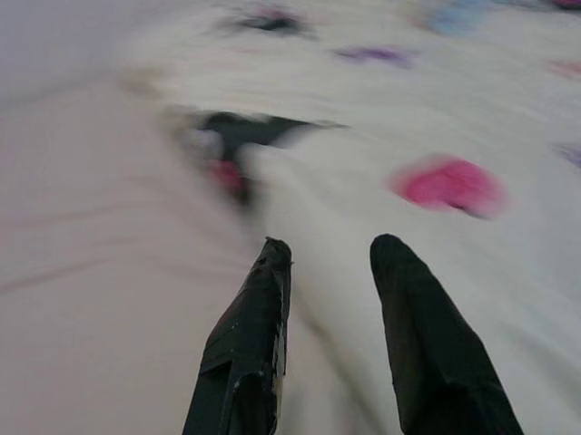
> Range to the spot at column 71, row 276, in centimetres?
35.3 centimetres.
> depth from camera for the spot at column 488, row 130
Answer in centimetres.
34.8 centimetres.
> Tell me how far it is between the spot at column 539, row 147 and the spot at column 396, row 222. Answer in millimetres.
160 millimetres.
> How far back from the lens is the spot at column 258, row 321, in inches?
2.8 inches.
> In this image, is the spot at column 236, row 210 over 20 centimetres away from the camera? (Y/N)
Y.
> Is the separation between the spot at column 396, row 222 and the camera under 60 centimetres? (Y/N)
Y.
